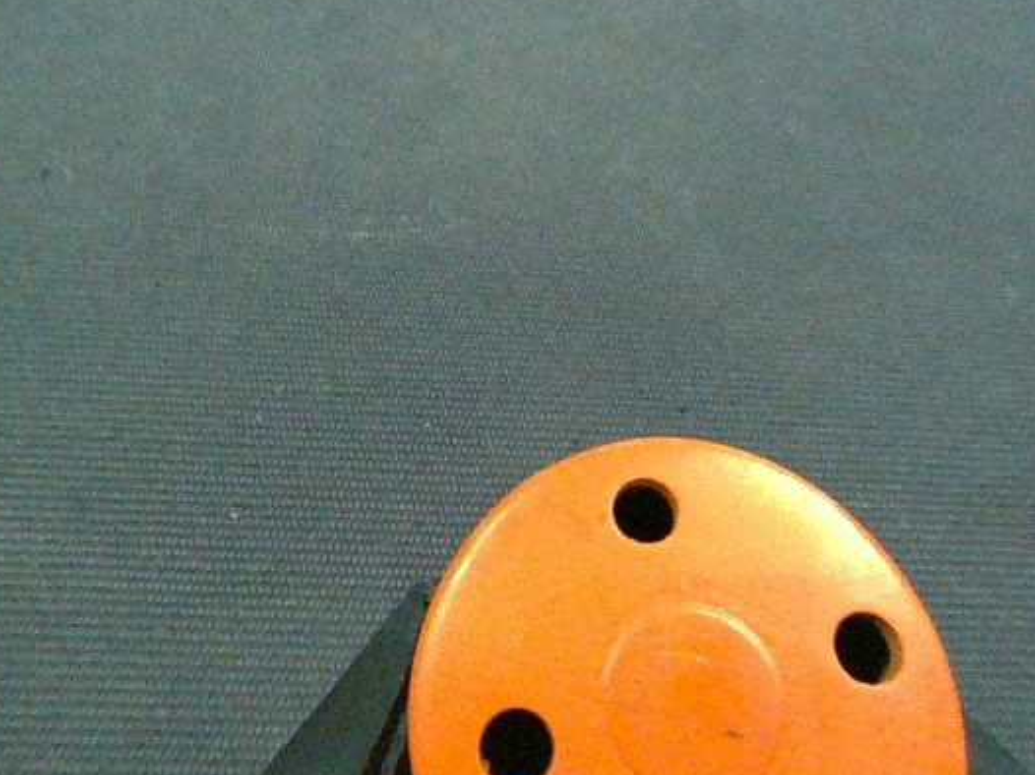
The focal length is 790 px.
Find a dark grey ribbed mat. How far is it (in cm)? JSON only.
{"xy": [368, 203], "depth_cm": 22.2}
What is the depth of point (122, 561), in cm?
16.2
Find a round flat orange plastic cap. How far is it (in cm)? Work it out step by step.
Location: (689, 665)
Endpoints: (420, 646), (941, 646)
Size in pixels = 941 - 420 = 521 px
Physical size ≈ 4.5 cm
Depth = focal length * physical size / size in pixels = 790 * 4.5 / 521 = 6.8 cm
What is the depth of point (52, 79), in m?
0.238
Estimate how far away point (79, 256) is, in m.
0.203
